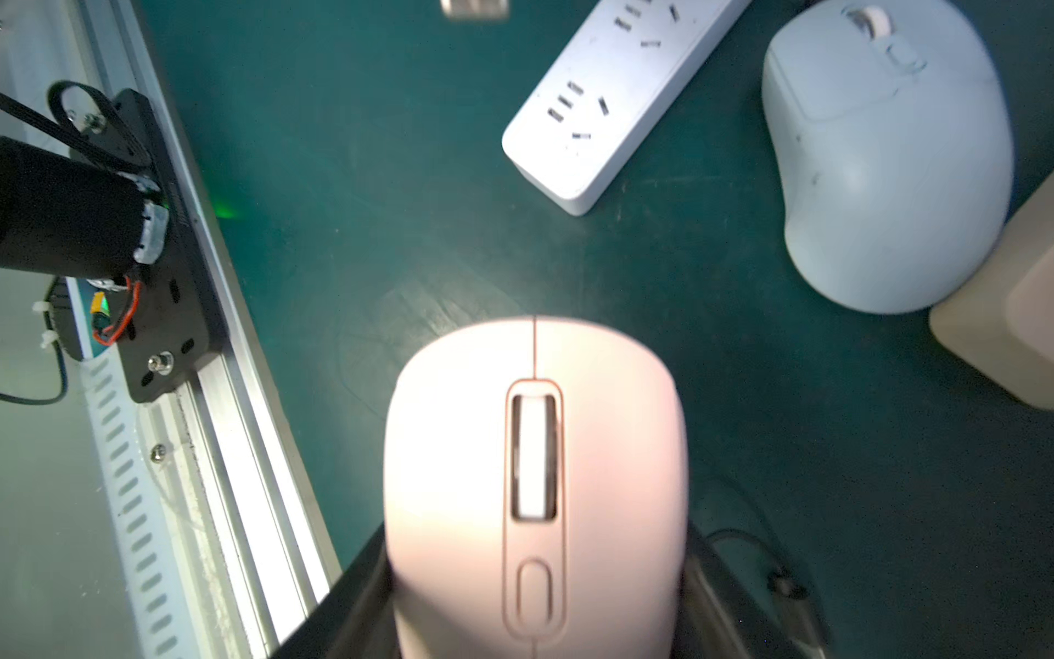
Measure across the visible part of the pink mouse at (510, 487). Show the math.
Physical size ≈ 5.7 cm
Opposite edges: (383, 487), (688, 487)
Apparent size = 688 - 383 = 305 px
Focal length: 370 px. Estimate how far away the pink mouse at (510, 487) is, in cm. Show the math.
Depth = focal length * physical size / apparent size = 370 * 5.7 / 305 = 6.9 cm
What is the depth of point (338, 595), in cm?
7.0
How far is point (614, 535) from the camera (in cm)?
6.5
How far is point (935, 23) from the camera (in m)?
0.12
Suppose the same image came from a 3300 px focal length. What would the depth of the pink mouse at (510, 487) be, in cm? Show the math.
Depth = focal length * physical size / apparent size = 3300 * 5.7 / 305 = 61.7 cm
